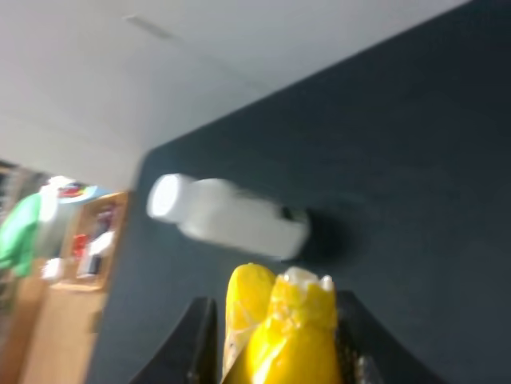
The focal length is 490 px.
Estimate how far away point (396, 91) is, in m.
0.470
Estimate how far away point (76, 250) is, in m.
1.317
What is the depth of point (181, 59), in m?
0.604
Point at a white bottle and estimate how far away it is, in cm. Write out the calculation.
Location: (211, 211)
Edges: (221, 244), (236, 185)
Apparent span = √((236 - 221)² + (244 - 185)²) = 61 px
Physical span ≈ 5.3 cm
Depth = focal length · physical span / apparent span = 490 · 5.3 / 61 = 42.6 cm
